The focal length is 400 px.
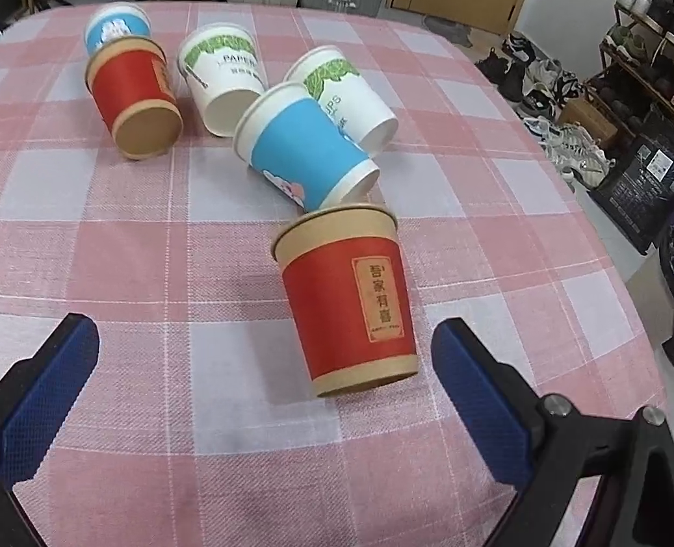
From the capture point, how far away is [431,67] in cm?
47.8

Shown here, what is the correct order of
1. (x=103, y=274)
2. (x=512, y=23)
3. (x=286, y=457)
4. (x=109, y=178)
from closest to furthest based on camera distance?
(x=286, y=457)
(x=103, y=274)
(x=109, y=178)
(x=512, y=23)

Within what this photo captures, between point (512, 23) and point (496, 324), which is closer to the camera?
point (496, 324)

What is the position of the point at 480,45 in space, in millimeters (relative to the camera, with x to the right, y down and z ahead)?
(865, -1213, 1876)

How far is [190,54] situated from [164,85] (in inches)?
2.13

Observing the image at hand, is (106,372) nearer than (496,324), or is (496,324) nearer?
(106,372)

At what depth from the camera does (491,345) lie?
260 millimetres

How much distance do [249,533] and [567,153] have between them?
56.23 inches

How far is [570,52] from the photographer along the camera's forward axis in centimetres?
181.7

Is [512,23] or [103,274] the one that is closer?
[103,274]

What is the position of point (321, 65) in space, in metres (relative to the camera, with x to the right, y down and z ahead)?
(-0.008, -0.165, 0.288)

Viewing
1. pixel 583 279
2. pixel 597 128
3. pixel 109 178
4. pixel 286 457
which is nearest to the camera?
pixel 286 457

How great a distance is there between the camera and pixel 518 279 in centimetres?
30.0

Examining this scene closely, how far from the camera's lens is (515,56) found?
184.0 centimetres

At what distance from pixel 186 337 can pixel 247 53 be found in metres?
0.232

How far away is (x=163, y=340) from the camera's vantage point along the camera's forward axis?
207 millimetres

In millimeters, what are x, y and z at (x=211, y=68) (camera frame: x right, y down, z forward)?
(-95, -160, 272)

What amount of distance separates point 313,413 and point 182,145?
0.740 feet

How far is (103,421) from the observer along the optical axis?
6.81 inches

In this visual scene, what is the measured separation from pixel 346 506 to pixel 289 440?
0.049 metres

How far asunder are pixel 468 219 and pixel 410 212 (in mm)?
56

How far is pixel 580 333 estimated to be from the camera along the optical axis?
0.285 meters

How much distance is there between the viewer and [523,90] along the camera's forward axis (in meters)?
1.633
